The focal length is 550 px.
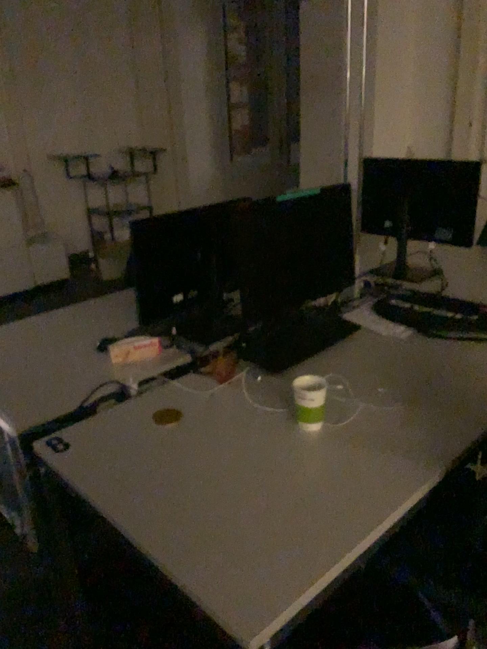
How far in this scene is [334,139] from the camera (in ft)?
11.0

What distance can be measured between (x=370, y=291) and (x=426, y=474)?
4.14ft

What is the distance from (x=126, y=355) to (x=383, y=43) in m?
2.88

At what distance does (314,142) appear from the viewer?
3.34 metres

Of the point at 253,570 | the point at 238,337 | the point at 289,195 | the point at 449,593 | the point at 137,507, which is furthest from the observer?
the point at 238,337

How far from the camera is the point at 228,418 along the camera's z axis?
1490 millimetres

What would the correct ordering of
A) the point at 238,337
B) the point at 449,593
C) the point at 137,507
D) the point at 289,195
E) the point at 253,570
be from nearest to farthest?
the point at 253,570, the point at 137,507, the point at 449,593, the point at 289,195, the point at 238,337

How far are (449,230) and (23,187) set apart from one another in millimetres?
3773

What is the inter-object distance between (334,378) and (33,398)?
0.91 m

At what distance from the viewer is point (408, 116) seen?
3.88m

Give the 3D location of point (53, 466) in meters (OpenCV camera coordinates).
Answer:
(-0.46, 0.37, 1.34)

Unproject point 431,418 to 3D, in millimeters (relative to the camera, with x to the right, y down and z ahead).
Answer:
(496, 265, 1433)

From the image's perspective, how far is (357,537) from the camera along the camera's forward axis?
1018 millimetres

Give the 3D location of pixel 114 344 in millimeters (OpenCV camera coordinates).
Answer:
(-442, 94, 1877)

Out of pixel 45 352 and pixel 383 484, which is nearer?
pixel 383 484

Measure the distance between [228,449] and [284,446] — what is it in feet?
0.45

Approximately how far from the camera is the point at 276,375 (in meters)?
1.70

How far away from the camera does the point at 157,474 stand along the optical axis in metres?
1.25

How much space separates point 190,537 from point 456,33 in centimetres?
370

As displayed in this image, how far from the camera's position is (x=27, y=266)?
493cm

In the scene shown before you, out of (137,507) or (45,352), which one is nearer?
(137,507)

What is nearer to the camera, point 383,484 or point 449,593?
point 383,484

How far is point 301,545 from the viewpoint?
3.31 ft
